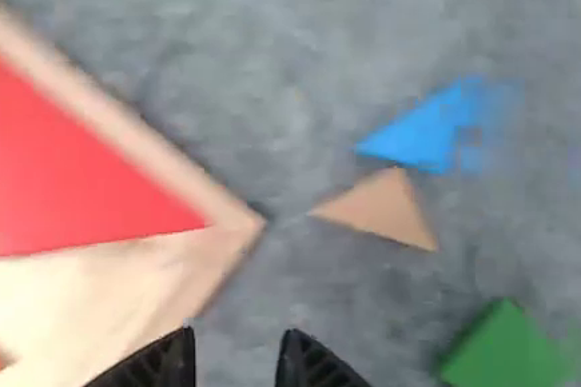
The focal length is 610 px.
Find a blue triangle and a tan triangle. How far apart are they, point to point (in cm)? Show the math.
Blue triangle: pixel (422, 139), depth: about 20.3 cm
Tan triangle: pixel (381, 206), depth: about 20.4 cm
Difference in the image plane: about 2.6 cm
Depth difference = 20.4 - 20.3 = 0.1 cm
Straight-line distance = sqrt(difference in the image plane^2 + depth difference^2) = sqrt(2.6^2 + 0.1^2) = 2.6 cm
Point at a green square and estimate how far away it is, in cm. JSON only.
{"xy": [506, 367], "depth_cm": 21.3}
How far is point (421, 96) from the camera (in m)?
0.210
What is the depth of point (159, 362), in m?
0.117
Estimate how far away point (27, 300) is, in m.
0.198
